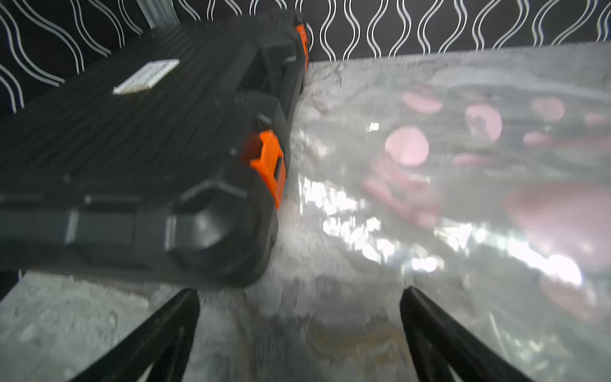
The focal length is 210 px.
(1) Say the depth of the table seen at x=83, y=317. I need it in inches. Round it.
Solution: 6 inches
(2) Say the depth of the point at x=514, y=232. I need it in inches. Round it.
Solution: 6 inches
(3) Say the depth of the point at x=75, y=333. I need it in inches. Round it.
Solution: 6 inches
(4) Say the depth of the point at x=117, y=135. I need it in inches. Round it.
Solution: 6 inches
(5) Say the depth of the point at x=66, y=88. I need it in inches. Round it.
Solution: 9 inches
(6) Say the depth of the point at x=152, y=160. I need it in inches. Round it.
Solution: 5 inches
